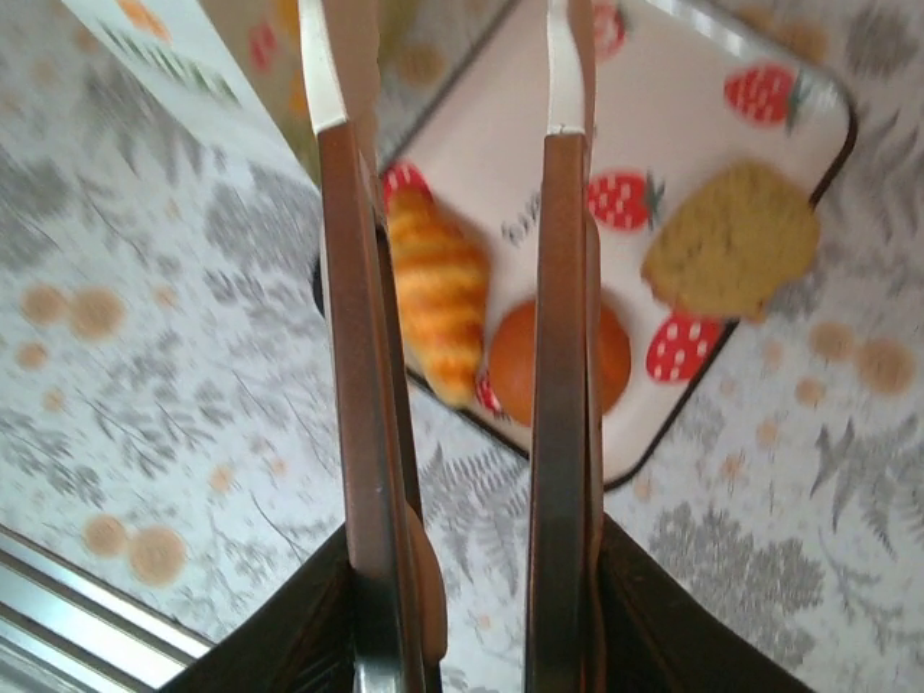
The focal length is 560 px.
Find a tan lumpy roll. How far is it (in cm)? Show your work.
Location: (729, 238)
Opposite edges: (672, 307), (797, 185)
Size in the image = sqrt((797 - 672)**2 + (307 - 185)**2) = 175 px
Actual size ~ 11.9 cm
Depth = focal length * actual size / size in the image = 560 * 11.9 / 175 = 38.1 cm
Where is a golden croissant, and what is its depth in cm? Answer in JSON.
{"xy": [433, 296], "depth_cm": 35.1}
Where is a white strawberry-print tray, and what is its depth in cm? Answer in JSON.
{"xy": [679, 109], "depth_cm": 41.7}
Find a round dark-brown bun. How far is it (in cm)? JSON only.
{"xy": [511, 361], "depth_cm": 35.2}
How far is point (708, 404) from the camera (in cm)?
39.1
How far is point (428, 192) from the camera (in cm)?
40.9
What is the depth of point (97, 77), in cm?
43.3
